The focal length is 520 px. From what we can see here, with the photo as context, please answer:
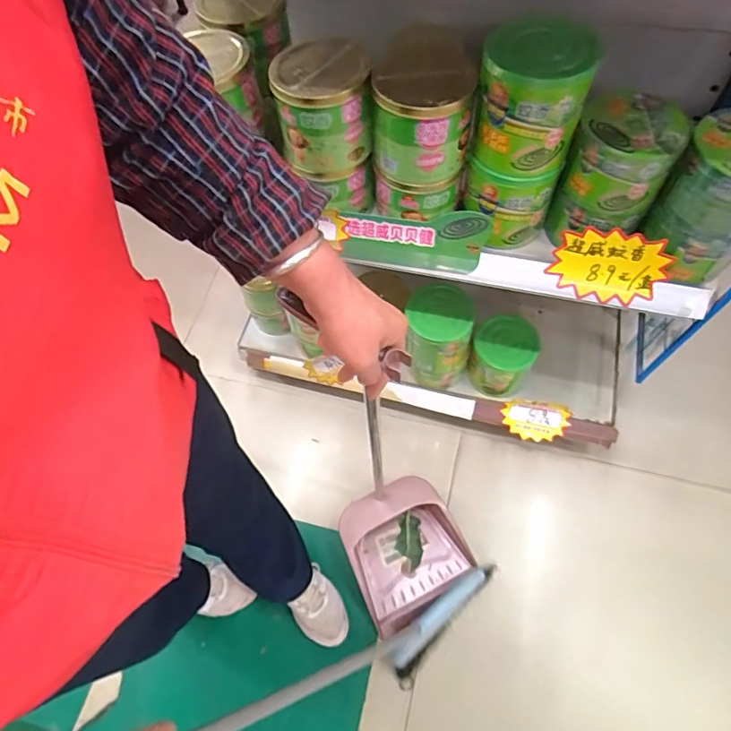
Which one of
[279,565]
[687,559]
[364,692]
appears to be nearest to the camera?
[279,565]

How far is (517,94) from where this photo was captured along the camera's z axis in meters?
0.60

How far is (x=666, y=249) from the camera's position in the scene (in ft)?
2.36

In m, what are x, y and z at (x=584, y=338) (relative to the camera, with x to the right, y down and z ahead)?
(0.517, -0.065, 1.216)

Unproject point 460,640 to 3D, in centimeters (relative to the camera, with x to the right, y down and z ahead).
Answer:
(20.1, 58.1, 108.6)

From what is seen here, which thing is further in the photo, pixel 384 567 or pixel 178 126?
pixel 384 567

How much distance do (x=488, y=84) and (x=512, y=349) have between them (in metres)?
0.55

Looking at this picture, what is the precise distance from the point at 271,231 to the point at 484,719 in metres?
1.08

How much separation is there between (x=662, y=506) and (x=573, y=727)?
50.0 cm

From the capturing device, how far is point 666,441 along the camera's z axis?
1186 mm

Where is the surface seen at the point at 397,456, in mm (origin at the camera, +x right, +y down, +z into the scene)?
(80, 228, 1289)

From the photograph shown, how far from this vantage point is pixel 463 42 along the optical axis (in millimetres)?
901

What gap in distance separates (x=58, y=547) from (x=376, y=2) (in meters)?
1.01

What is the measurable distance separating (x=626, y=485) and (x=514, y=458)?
0.25 metres

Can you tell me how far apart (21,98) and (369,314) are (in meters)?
0.29

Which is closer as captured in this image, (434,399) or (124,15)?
(124,15)

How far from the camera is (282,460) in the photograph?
4.187 ft

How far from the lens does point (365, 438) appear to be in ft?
4.11

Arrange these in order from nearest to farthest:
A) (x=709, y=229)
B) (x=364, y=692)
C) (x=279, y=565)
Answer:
1. (x=709, y=229)
2. (x=279, y=565)
3. (x=364, y=692)

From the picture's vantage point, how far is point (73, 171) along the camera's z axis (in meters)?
0.19

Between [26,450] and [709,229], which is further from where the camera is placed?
[709,229]

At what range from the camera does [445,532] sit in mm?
1153

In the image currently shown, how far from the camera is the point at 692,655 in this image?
1.11 m
